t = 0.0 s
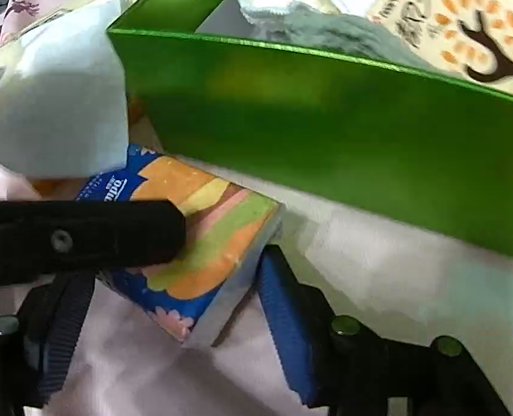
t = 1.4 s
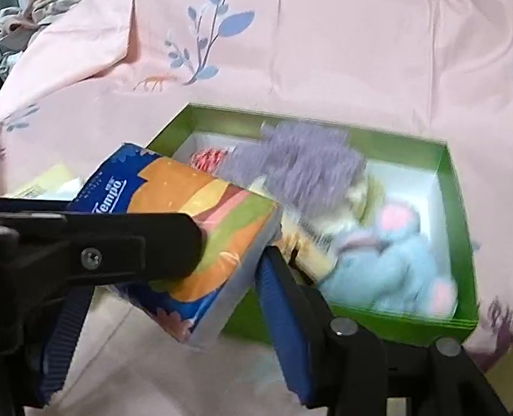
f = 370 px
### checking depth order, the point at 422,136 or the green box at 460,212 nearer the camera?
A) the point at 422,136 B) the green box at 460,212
B)

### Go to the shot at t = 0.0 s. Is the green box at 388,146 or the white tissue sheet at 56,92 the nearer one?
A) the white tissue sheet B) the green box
B)

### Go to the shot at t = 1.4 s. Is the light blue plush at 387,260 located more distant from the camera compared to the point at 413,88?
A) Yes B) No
B)

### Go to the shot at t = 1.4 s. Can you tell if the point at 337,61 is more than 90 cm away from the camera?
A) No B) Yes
A)

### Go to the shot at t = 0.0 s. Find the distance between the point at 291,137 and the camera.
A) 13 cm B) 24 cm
A)

